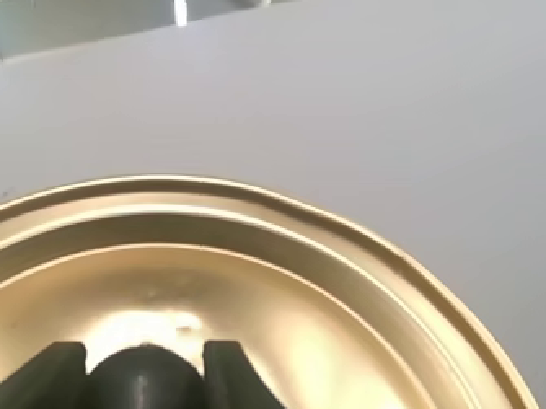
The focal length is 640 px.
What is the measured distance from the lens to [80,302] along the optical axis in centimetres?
16.0

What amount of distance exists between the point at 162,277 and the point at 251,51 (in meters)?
0.29

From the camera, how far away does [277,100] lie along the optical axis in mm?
405

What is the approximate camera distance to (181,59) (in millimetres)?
419

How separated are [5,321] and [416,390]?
0.331ft

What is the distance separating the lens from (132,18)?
3073mm

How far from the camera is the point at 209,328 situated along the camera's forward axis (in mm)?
161

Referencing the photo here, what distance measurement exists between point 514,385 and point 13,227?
0.405 feet

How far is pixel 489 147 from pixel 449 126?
0.03m

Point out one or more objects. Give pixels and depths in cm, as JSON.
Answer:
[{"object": "gold lid", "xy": [365, 328], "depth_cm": 15.9}]

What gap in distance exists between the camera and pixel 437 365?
14.7 centimetres

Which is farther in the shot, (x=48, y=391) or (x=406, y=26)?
(x=406, y=26)

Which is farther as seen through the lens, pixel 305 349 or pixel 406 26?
pixel 406 26

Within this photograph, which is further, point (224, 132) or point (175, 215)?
point (224, 132)

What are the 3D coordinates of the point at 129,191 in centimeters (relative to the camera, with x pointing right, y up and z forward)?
(-3.9, 0.4, 17.0)

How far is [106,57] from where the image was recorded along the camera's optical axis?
0.42 meters

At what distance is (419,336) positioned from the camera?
0.494ft

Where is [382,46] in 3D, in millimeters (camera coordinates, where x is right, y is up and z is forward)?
(72, 105, 432)
